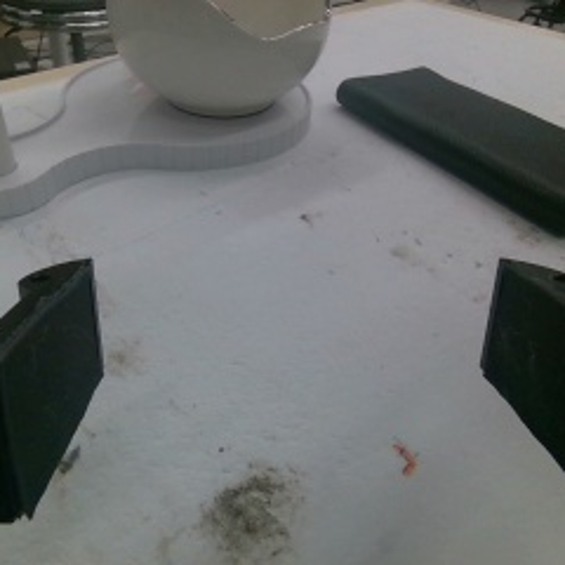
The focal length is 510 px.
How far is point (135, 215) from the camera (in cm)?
26.4
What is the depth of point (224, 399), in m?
0.183
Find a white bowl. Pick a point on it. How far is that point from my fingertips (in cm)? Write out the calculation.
Where the fingertips would meet: pixel (290, 316), depth ≈ 11.4 cm
White bowl: pixel (220, 52), depth ≈ 27.4 cm
Forward = object depth − fingertip depth = 27.4 − 11.4 = 16.0 cm
Right of the fingertips ≈ -2.4 cm
Down from the fingertips ≈ -13.1 cm
Total distance = √(forward² + right² + down²) = √(16.0² + (-2.4)² + (-13.1)²) = 20.8 cm
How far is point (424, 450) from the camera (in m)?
0.171
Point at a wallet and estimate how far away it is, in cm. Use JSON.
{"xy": [554, 175], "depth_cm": 28.1}
